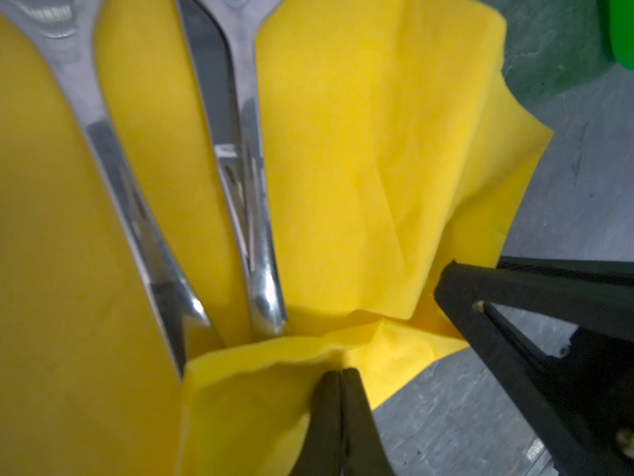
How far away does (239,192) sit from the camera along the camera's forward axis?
68 millimetres

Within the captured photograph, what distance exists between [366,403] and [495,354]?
0.162ft

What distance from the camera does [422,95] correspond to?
0.083m

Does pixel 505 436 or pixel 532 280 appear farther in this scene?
pixel 505 436

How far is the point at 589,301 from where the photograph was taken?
0.069m

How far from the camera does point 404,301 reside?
95 millimetres

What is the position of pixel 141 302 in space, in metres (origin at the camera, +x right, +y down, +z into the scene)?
(-0.041, 0.014, 0.067)

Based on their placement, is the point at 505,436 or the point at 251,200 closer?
the point at 251,200

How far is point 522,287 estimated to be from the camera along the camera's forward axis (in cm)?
7.9

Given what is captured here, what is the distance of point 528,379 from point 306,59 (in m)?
0.112

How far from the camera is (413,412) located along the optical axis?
0.129 metres

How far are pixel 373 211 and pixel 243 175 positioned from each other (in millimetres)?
43

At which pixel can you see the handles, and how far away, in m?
[247, 185], 0.068 m

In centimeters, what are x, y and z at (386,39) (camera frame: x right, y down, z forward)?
(2.1, -5.5, 7.7)

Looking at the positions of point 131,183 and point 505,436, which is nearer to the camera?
point 131,183

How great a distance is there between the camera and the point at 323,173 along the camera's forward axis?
0.080 metres

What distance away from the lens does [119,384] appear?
6.9 cm

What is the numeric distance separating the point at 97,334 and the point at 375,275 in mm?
76
